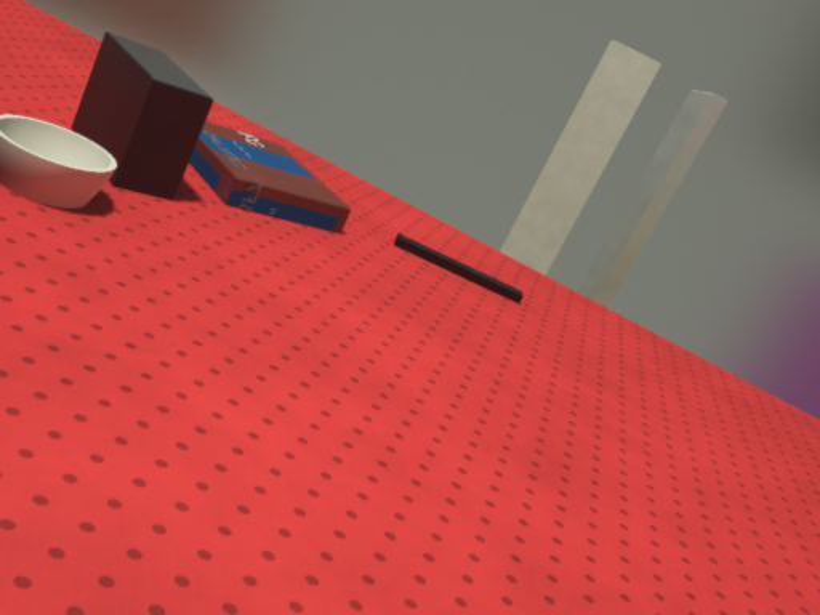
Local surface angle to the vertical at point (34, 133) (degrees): 13°
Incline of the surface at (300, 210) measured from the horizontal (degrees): 90°
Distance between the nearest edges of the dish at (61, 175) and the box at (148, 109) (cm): 1.9 cm
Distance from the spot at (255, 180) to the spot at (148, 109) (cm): 8.3 cm
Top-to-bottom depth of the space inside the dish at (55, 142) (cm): 1.5 cm
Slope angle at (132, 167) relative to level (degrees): 90°
